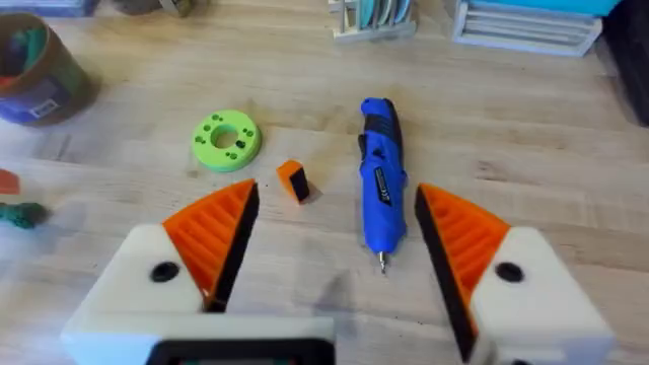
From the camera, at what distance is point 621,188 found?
45.5cm

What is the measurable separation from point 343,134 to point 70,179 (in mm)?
377

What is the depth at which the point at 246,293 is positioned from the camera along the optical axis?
429 millimetres

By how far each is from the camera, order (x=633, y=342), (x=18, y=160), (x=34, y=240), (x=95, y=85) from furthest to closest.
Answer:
(x=95, y=85)
(x=18, y=160)
(x=34, y=240)
(x=633, y=342)

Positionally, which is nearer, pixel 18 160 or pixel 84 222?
pixel 84 222

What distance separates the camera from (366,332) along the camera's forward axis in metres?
0.405

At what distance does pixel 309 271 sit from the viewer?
1.428 feet

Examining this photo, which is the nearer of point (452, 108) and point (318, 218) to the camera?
point (318, 218)

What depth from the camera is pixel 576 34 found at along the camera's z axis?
51.7cm

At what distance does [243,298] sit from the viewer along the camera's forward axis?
0.427 metres

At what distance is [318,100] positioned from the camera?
1.755ft

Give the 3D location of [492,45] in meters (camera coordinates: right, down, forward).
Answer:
(0.244, -0.198, 0.554)

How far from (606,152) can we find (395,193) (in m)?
0.288

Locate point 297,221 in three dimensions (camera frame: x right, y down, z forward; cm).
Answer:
(-3.9, 5.5, 46.1)

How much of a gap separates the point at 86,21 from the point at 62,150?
10.14 inches

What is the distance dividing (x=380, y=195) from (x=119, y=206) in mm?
339

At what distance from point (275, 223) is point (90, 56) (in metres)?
0.431

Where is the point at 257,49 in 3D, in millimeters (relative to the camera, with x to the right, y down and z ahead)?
(-113, -202, 583)

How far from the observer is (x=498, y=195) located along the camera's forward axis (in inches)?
18.13

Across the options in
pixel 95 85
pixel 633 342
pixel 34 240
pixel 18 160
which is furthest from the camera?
pixel 95 85

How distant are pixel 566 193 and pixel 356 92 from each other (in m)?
0.301

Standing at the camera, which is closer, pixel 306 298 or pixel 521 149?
pixel 306 298

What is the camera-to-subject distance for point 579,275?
416 millimetres
